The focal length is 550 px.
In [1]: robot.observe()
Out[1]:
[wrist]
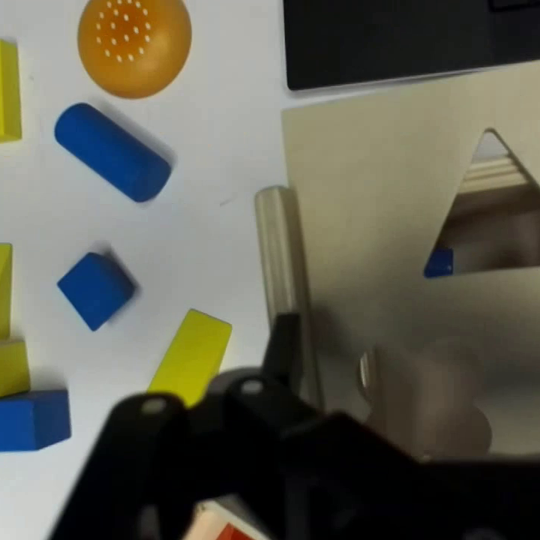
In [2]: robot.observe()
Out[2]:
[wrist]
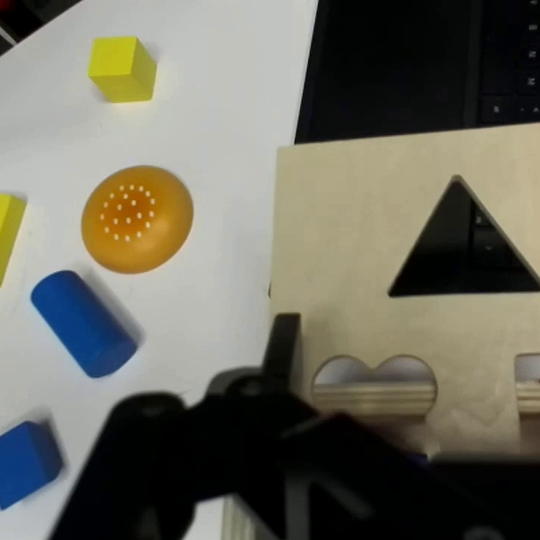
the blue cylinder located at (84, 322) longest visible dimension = 6.6 cm
